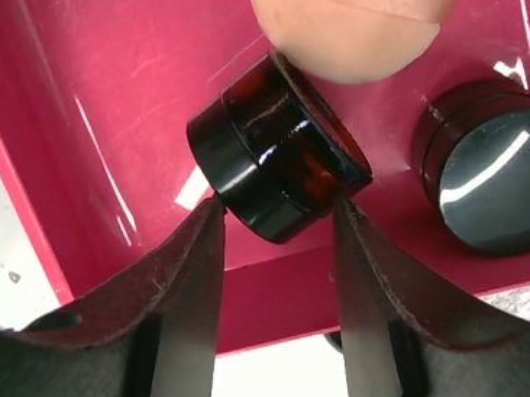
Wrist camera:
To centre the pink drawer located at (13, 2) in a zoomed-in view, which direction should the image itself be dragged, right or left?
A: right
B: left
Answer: A
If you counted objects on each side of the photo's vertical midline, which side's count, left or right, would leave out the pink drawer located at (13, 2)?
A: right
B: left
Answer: A
